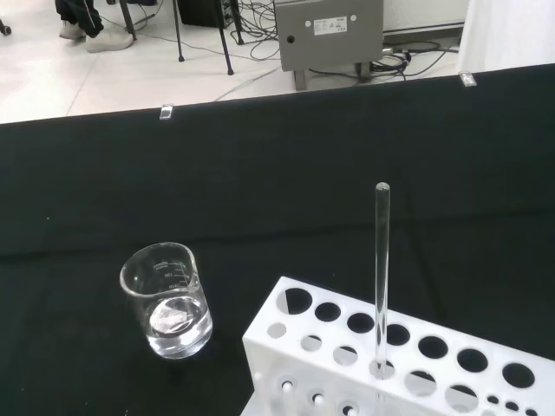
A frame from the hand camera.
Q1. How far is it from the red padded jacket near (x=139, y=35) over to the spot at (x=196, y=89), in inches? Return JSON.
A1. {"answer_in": null}

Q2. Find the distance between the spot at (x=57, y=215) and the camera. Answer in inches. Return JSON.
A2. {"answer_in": 28.0}

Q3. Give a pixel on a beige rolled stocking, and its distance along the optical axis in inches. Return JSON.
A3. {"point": null, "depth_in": null}

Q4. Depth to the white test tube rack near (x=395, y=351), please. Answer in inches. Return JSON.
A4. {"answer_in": 15.7}

